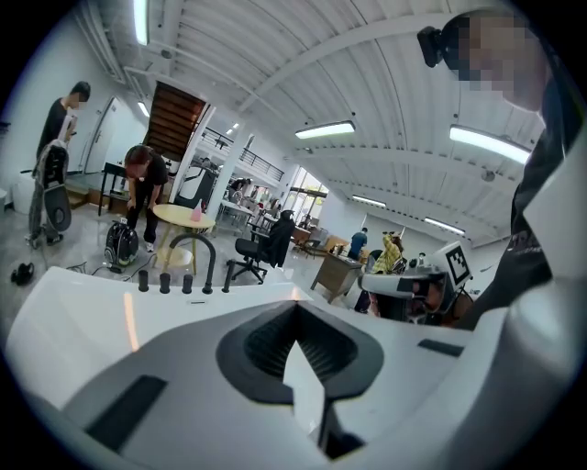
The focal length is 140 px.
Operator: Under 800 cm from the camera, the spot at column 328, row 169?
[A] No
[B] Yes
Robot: B
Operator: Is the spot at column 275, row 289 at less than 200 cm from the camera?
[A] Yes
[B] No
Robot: A
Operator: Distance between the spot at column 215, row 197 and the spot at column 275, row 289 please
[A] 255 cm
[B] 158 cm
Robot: A
